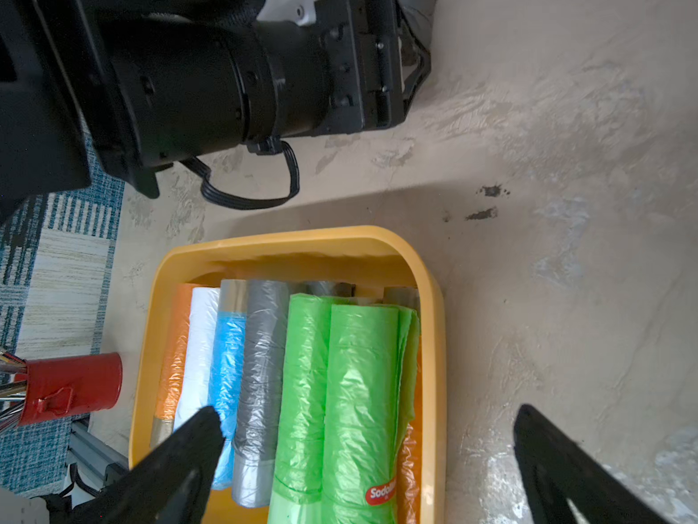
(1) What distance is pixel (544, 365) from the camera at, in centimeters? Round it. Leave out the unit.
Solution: 19
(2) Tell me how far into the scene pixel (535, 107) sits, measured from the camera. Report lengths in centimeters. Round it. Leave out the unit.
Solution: 22
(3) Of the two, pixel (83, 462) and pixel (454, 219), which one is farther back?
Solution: pixel (83, 462)
